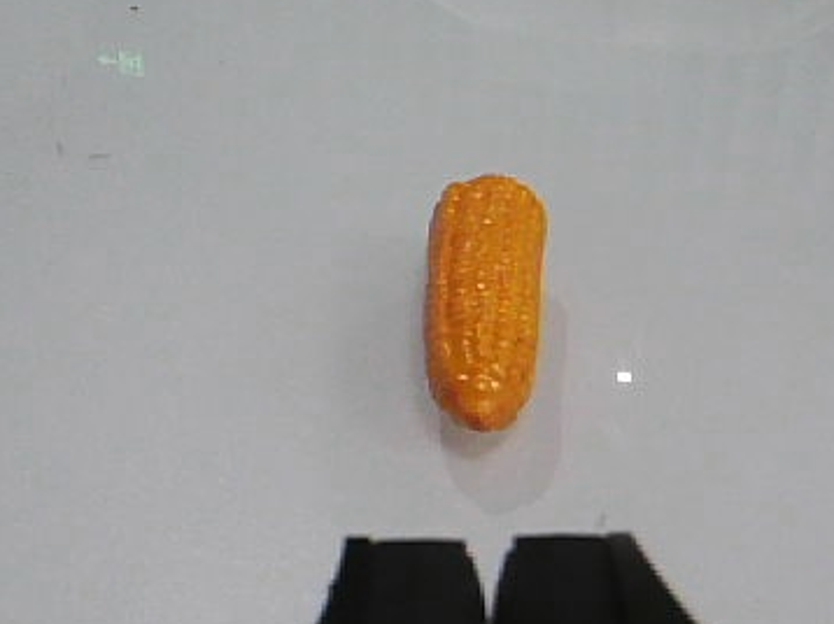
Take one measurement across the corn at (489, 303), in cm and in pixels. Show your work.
Actual size ≈ 4.1 cm
Opposite edges: (427, 300), (543, 306)
Size in the image = √((543 - 427)² + (306 - 300)²) = 116 px
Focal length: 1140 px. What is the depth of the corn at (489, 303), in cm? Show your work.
Distance from the camera = focal length × actual size / size in the image = 1140 × 4.1 / 116 = 40.3 cm
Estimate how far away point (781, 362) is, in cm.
43.7
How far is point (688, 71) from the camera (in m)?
0.69
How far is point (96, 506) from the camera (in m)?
0.35
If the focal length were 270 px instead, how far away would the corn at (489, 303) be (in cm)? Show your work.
Distance from the camera = focal length × actual size / size in the image = 270 × 4.1 / 116 = 9.5 cm
